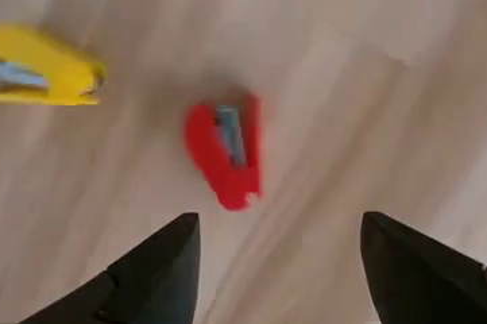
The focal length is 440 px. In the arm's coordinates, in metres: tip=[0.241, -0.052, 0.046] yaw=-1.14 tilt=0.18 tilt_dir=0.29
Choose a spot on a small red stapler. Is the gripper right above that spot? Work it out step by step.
Small red stapler: at (227, 154)
Going straight down, the gripper lands at: (268, 182)
Error right in the image ≈ -0.014 m
Error up in the image ≈ 0.012 m
Image right, in the arm's axes = (cos(yaw), sin(yaw)) = (cos(-1.14), sin(-1.14)) = (0.418, -0.909)
Image up, in the arm's axes = (-sin(yaw), cos(yaw)) = (0.909, 0.418)
Move = error right * image right + error up * image up = -0.014 * (0.418, -0.909) + 0.012 * (0.909, 0.418) = (0.005, 0.018) m
New position = tip + move = (0.241, -0.052) + (0.005, 0.018) = (0.246, -0.034) m
Length of the move = sqrt(0.005^2 + 0.018^2) = 0.019 m
Lined up (within 0.02 m)? 0.019 < 0.02, so yes
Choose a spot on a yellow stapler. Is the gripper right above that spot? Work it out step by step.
Yellow stapler: at (38, 65)
Going straight down, the gripper lands at: (268, 182)
Error right in the image ≈ -0.073 m
Error up in the image ≈ 0.041 m
Image right, in the arm's axes = (cos(yaw), sin(yaw)) = (cos(-1.14), sin(-1.14)) = (0.418, -0.909)
Image up, in the arm's axes = (-sin(yaw), cos(yaw)) = (0.909, 0.418)
Move = error right * image right + error up * image up = -0.073 * (0.418, -0.909) + 0.041 * (0.909, 0.418) = (0.007, 0.083) m
New position = tip + move = (0.241, -0.052) + (0.007, 0.083) = (0.248, 0.031) m
Length of the move = sqrt(0.007^2 + 0.083^2) = 0.083 m
Lined up (within 0.02 m)? 0.083 >= 0.02, so no
